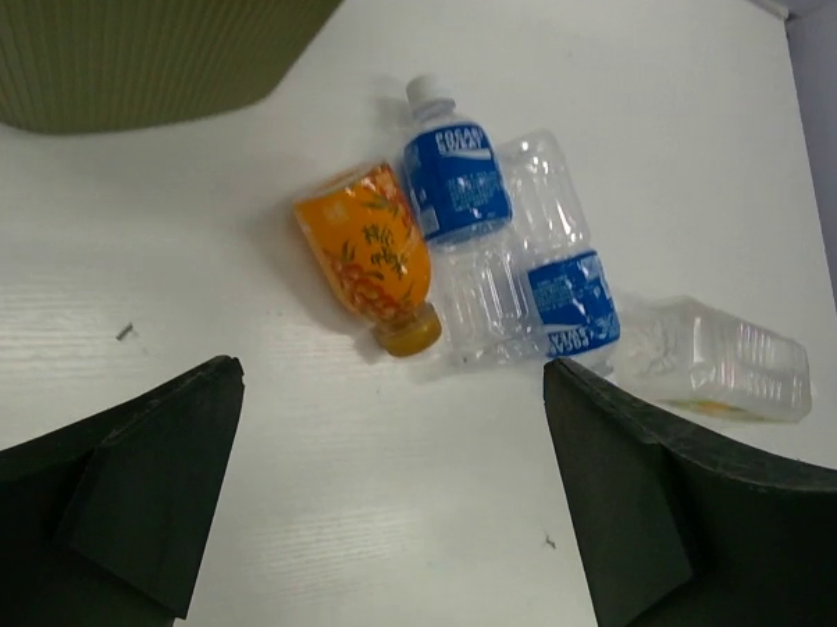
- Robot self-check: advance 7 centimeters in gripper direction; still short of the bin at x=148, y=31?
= Yes.
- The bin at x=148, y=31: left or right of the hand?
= left
